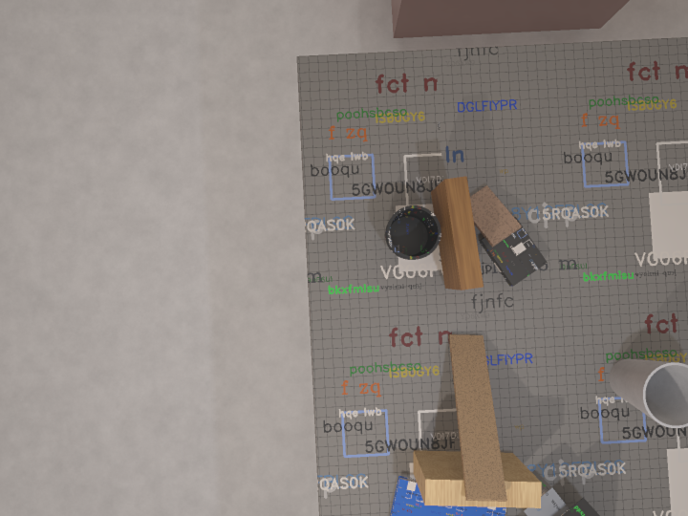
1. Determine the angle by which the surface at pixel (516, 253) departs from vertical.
about 90°
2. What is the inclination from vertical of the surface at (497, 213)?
about 73°
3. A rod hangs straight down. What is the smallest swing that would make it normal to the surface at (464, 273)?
about 1°
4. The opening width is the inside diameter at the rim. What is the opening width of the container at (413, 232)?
about 2.5 inches
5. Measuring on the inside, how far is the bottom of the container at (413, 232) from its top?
about 2.5 inches
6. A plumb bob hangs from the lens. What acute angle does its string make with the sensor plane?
about 88°
